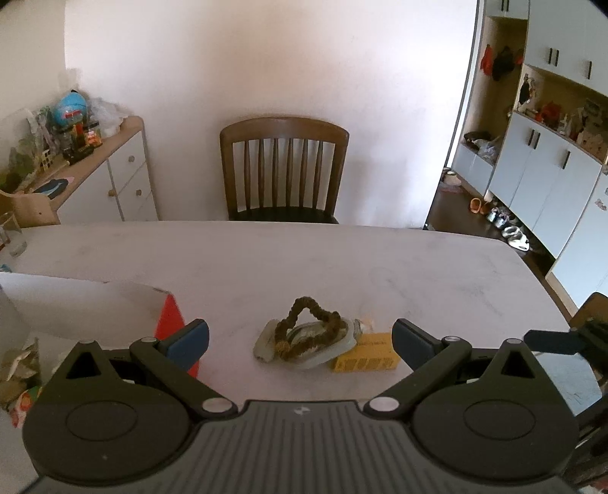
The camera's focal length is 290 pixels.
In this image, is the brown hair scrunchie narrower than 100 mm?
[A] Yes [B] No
[A]

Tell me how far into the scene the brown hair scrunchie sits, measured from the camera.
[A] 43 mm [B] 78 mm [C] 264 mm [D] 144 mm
[C]

